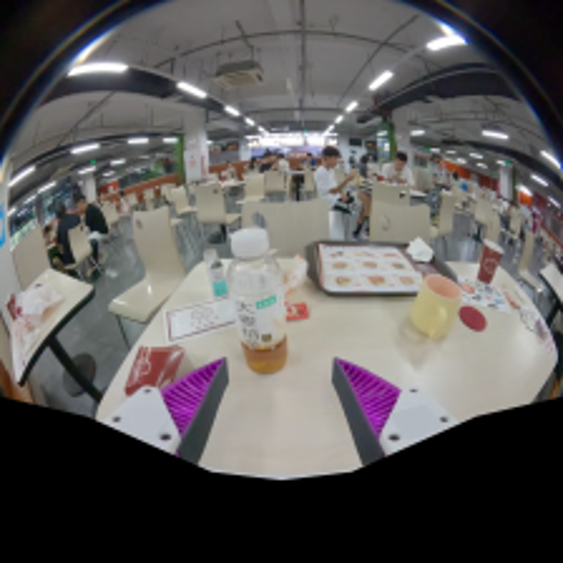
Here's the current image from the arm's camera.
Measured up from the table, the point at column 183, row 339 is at 0.0 cm.
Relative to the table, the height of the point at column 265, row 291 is 14.8 cm.
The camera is 28.3 cm above the table.
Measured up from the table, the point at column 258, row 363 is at 2.7 cm.
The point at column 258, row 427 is 0.0 cm above the table.
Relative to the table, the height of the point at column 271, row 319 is 10.7 cm.
